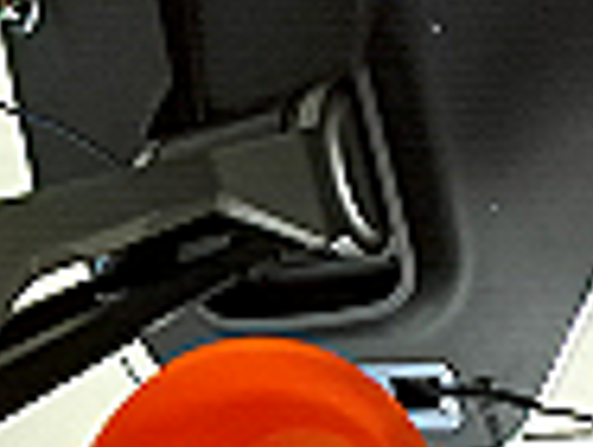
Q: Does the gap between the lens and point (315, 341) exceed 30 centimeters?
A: Yes.
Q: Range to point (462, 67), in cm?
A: Roughly 38.7 centimeters.
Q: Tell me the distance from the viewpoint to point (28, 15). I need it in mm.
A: Roughly 613 millimeters.
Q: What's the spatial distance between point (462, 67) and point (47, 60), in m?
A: Roughly 0.443 meters.
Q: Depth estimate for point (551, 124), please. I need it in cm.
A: Roughly 36.4 centimeters.
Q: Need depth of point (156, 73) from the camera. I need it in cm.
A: Roughly 54.8 centimeters.
